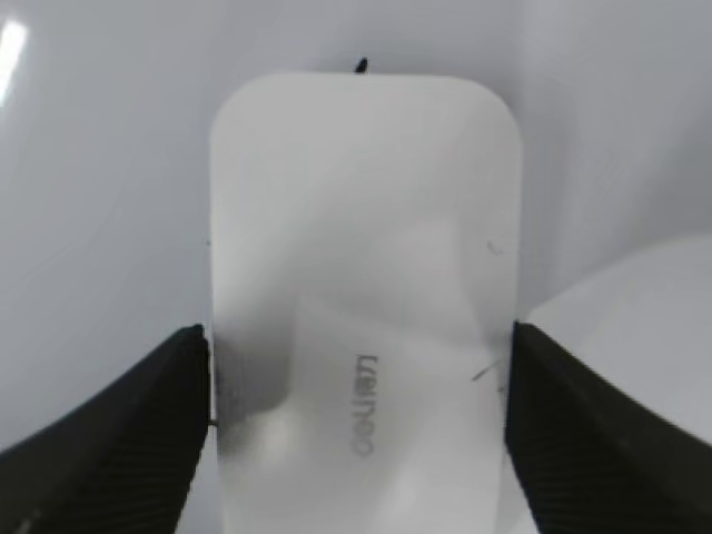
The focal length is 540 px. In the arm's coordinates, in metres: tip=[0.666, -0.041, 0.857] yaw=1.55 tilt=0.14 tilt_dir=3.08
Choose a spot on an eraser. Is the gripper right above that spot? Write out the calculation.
Eraser: at (362, 289)
Where the gripper would land: (353, 361)
Offset right in the image: about 0.002 m
Offset up in the image: about 0.020 m
Image right, in the arm's axes = (cos(yaw), sin(yaw)) = (cos(1.55), sin(1.55)) = (0.021, 1.000)
Image up, in the arm's axes = (-sin(yaw), cos(yaw)) = (-1.000, 0.021)
Move = offset right * image right + offset up * image up = 0.002 * (0.021, 1.000) + 0.020 * (-1.000, 0.021) = (-0.020, 0.002) m
Target = tip + move = (0.666, -0.041) + (-0.020, 0.002) = (0.646, -0.039) m
Distance to move = sqrt((-0.020)^2 + 0.002^2) = 0.02010 m
Lined up (within 0.02 m)? 0.02010 >= 0.02, so no
